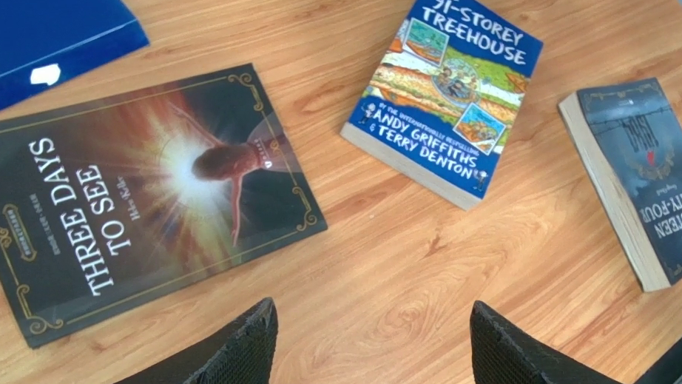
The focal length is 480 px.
Which direction, left or right, aligns the end effector with the blue cartoon-cover book at (436, 109)? Format: JSON
Answer:
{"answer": "right"}
Tool tip moves 10 cm along its heading. Still short of the blue cartoon-cover book at (436, 109) afterwards? Format: JSON
Answer:
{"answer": true}
